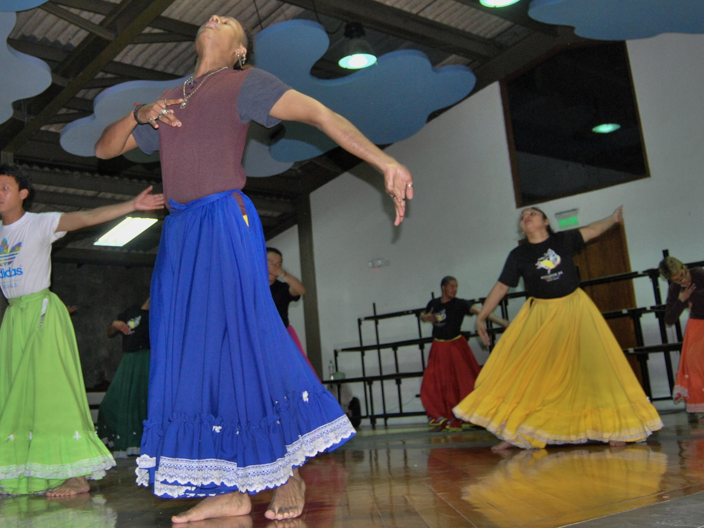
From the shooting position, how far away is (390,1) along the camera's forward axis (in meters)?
7.99

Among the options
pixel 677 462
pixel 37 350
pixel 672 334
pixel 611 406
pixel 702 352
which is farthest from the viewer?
pixel 672 334

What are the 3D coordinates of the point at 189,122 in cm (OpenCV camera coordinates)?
(-47, -40, 205)

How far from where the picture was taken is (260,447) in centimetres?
184

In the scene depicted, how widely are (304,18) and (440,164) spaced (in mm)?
3132

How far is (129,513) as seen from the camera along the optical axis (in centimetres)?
215

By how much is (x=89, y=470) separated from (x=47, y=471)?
6.5 inches

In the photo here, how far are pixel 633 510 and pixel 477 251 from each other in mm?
8237

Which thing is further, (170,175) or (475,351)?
(475,351)

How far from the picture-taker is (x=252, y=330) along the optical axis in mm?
1918

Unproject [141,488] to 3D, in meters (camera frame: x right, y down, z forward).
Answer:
(-0.87, 0.92, 2.93)

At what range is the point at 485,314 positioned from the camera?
441cm

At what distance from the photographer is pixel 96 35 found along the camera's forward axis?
6938 mm

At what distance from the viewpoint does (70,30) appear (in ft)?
24.2

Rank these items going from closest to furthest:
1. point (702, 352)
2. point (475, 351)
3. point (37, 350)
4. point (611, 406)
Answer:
point (37, 350) < point (611, 406) < point (702, 352) < point (475, 351)

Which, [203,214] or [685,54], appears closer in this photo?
[203,214]

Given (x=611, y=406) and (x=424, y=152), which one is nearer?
(x=611, y=406)

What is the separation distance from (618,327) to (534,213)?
4.77 metres

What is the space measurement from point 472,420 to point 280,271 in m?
1.48

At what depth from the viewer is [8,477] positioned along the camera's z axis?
299 cm

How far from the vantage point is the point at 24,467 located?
9.84 feet

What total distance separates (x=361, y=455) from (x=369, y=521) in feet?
8.25

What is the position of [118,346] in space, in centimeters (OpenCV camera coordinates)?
(-437, 154, 1330)
